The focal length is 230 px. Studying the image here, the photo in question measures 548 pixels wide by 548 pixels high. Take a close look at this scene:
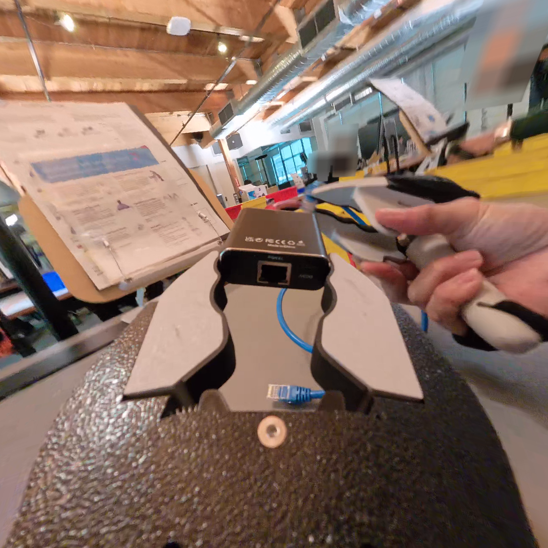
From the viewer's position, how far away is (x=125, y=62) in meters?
3.474

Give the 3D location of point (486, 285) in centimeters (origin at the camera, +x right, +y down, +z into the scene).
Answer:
(13.1, 0.7, 14.2)

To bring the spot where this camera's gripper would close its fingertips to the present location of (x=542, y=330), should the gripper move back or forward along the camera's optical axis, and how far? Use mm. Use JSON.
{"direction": "back", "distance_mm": 21}

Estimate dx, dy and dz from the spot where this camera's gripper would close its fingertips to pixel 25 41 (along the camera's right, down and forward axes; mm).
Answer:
(-3059, -2852, 2685)

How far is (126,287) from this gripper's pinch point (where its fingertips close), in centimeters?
35.9

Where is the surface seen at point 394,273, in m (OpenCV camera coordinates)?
(0.095, 0.000, 0.180)

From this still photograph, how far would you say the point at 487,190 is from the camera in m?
0.575

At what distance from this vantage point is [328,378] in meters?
0.071

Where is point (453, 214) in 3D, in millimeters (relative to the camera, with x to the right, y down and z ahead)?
(117, -39, 150)

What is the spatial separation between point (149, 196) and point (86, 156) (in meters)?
0.133

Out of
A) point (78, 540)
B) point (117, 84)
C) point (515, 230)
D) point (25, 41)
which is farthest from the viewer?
point (117, 84)

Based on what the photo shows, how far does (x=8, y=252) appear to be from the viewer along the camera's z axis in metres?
0.607

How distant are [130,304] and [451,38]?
25.913ft

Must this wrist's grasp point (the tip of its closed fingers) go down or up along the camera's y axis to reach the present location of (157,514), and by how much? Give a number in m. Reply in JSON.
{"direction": "down", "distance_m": 0.051}

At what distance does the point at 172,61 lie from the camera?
384.3cm

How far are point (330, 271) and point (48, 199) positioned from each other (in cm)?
51.9

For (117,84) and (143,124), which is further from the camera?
(117,84)

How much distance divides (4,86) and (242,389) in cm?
574.7

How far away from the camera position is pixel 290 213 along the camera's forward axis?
0.149 meters

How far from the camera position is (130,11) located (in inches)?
97.71

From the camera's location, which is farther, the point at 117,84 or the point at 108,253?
the point at 117,84

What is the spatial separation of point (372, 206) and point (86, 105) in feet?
2.312

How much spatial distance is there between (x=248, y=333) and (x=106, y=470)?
28.6cm

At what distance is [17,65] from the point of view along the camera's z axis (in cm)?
285.9

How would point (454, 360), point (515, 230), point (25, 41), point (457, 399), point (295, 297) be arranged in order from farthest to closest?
point (25, 41) > point (295, 297) > point (454, 360) > point (515, 230) > point (457, 399)

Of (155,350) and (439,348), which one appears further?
(439,348)

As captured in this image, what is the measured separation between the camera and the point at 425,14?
398.2cm
